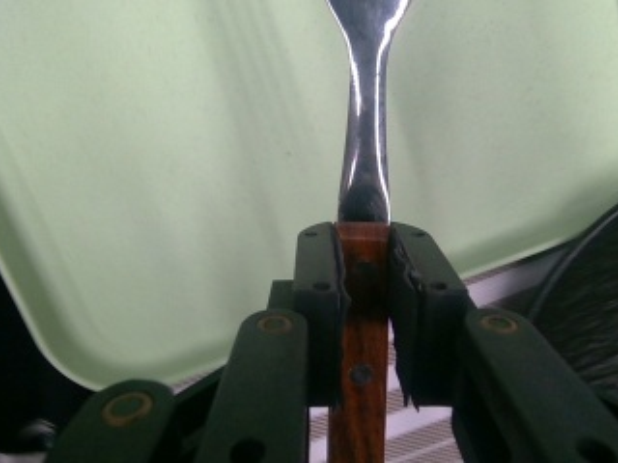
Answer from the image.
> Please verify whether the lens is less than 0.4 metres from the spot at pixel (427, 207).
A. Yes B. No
A
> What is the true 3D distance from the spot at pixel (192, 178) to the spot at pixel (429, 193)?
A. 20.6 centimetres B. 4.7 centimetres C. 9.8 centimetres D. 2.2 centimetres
C
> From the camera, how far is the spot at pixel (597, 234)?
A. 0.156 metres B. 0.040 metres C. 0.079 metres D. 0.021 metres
A
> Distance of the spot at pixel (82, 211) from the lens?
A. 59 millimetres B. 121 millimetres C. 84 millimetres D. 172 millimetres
D
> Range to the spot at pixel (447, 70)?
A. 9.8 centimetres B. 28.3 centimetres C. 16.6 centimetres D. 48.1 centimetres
C
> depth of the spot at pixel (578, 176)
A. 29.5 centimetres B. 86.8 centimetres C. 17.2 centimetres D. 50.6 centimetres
C
